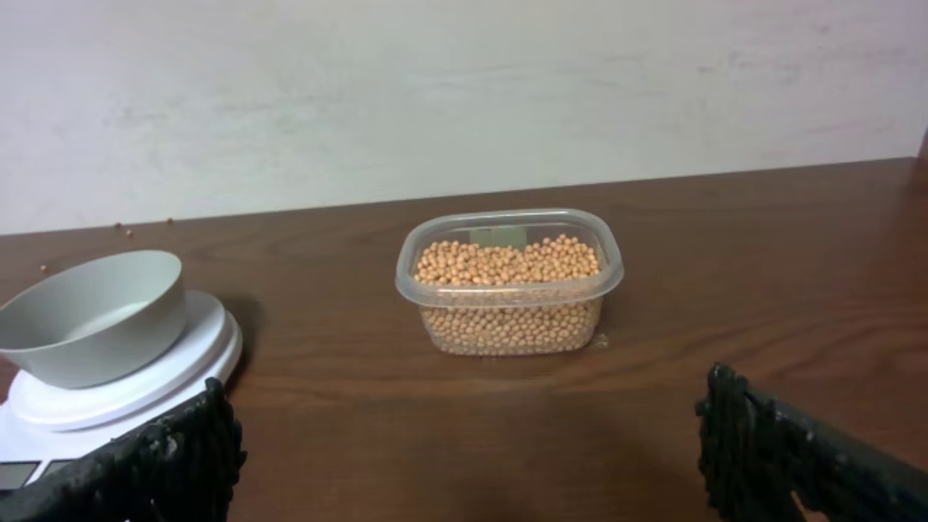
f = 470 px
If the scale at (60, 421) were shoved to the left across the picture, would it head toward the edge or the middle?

the edge

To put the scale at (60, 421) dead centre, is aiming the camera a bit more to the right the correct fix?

no

